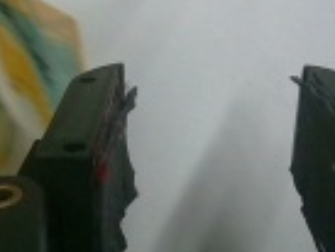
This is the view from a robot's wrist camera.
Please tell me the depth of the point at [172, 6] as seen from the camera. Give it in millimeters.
about 166 millimeters
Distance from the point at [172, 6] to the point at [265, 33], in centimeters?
about 3.0 centimeters
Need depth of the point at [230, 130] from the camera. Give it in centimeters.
about 14.8 centimeters
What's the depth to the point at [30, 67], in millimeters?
about 106 millimeters
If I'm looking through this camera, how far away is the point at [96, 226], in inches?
about 3.0 inches
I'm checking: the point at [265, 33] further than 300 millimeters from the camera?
no
